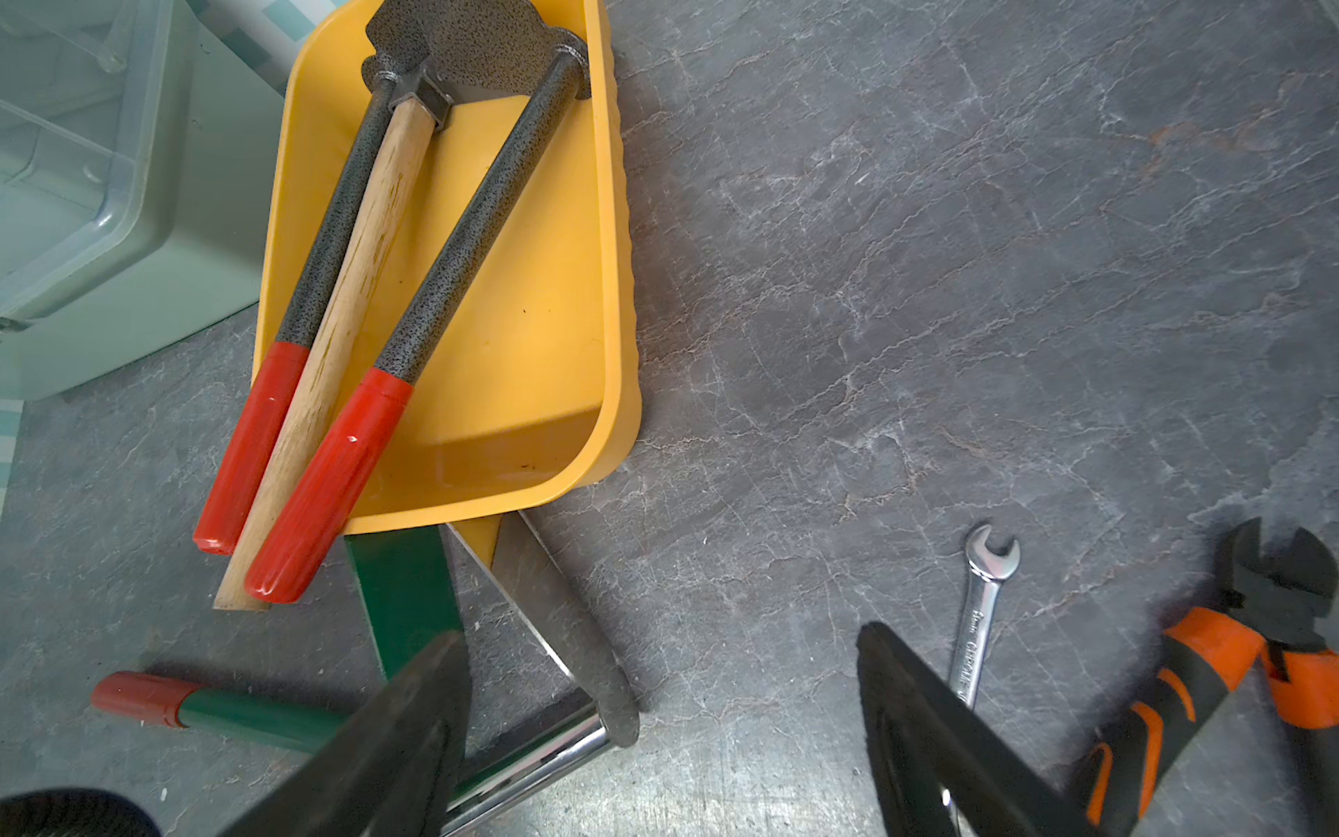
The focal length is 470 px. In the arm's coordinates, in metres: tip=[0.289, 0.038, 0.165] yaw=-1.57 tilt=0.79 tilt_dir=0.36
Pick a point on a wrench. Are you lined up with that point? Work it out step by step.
Wrench: at (982, 602)
Spot straight below the gripper: (763, 595)
Error right in the image ~ 0.094 m
Error up in the image ~ 0.002 m
Image right, in the arm's axes = (cos(yaw), sin(yaw)) = (cos(-1.57), sin(-1.57)) = (0.001, -1.000)
Image up, in the arm's axes = (-sin(yaw), cos(yaw)) = (1.000, 0.001)
Move = error right * image right + error up * image up = 0.094 * (0.001, -1.000) + 0.002 * (1.000, 0.001) = (0.002, -0.094) m
Goal = tip + move = (0.289, 0.038) + (0.002, -0.094) = (0.291, -0.056) m
Distance to move = sqrt(0.002**2 + (-0.094)**2) = 0.094 m
Lined up (within 0.02 m)? 0.094 >= 0.02, so no
